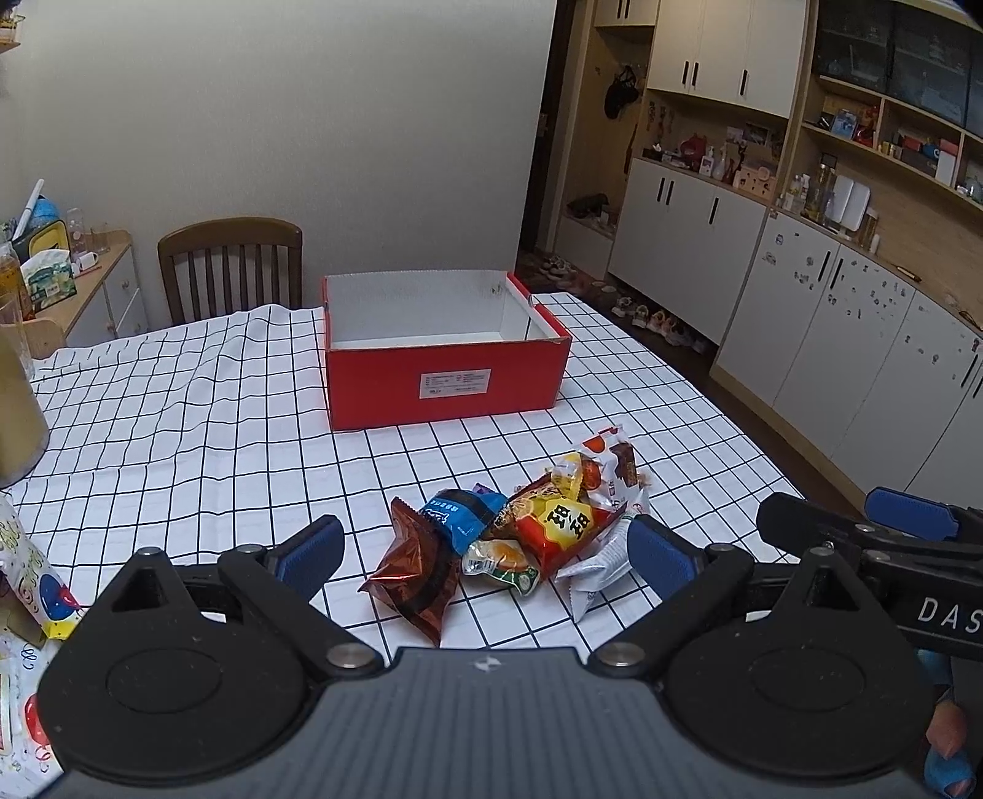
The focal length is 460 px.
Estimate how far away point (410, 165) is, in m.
1.214
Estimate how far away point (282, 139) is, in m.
0.998
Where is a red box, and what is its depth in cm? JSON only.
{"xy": [446, 378], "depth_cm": 49.4}
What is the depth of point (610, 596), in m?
0.369
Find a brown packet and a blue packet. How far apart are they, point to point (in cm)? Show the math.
Brown packet: pixel (415, 569), depth: about 31.2 cm
Blue packet: pixel (461, 517), depth: about 36.6 cm
Offset in the image plane: about 4.1 cm
Depth offset = 36.6 - 31.2 = 5.4 cm
Total distance = sqrt(offset in the image plane^2 + depth offset^2) = sqrt(4.1^2 + 5.4^2) = 6.8 cm
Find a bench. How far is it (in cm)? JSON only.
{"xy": [185, 443], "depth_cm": 43.6}
